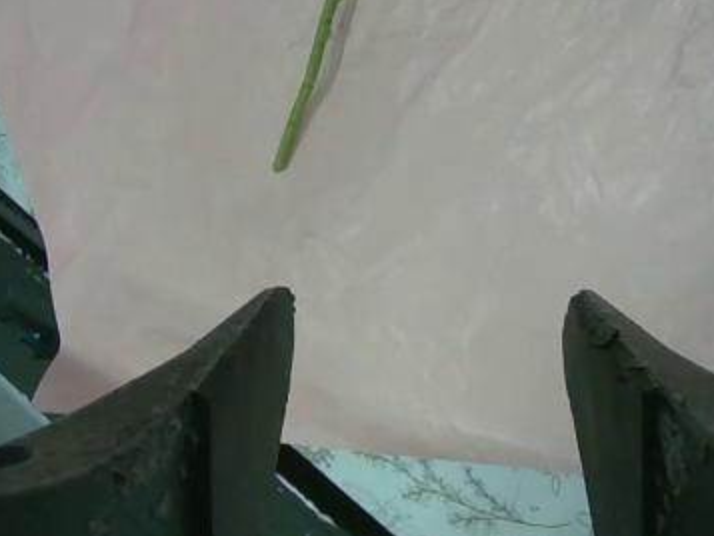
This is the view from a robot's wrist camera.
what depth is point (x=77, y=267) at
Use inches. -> Approximately 18.9 inches.
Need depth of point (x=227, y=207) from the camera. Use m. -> It's 0.387 meters away.
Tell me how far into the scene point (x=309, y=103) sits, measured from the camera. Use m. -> I'd say 0.332 meters.
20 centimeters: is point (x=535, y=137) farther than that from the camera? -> yep
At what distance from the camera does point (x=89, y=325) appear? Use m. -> 0.482 meters, roughly.
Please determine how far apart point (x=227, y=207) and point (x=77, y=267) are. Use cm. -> They're about 14.1 centimeters apart.
